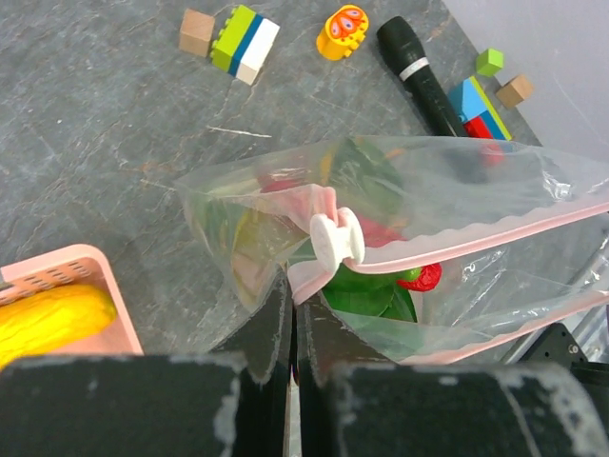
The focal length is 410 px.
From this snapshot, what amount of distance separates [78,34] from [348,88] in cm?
29.6

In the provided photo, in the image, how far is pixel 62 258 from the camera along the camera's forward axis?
29.0 cm

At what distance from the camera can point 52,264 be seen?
28.7 centimetres

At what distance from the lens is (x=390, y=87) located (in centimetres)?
52.1

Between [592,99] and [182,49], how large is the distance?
0.52 metres

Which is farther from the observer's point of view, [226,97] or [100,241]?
[226,97]

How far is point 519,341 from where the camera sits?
1.660 feet

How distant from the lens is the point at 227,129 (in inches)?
17.27

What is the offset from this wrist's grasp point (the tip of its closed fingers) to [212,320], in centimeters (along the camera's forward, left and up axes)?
(24.5, 8.5, -6.9)

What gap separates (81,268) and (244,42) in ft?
0.91

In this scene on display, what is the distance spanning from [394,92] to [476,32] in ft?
0.62

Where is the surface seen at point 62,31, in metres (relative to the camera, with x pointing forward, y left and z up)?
(0.404, 0.241, 0.196)

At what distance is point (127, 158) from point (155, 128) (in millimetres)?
42

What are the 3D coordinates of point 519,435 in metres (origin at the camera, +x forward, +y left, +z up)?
(0.030, -0.016, -0.015)

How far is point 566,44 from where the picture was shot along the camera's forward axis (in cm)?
52.8

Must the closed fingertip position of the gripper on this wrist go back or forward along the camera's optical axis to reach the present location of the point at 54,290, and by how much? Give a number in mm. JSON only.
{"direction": "forward", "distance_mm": 173}

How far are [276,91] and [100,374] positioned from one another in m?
0.47

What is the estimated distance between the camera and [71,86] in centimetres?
39.6

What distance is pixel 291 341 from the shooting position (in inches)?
3.75

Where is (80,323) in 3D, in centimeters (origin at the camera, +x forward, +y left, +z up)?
(32.0, 17.6, -7.4)

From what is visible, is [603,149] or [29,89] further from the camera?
[603,149]

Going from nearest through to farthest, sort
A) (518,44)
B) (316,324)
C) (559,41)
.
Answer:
(316,324), (559,41), (518,44)

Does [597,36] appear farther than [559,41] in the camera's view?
No

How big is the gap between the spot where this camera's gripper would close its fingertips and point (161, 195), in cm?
29.3

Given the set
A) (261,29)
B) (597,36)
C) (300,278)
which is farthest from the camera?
(597,36)

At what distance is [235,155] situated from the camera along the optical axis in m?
0.44

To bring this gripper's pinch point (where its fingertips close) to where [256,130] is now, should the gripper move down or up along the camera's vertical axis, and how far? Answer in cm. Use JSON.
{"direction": "up", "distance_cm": 12.5}
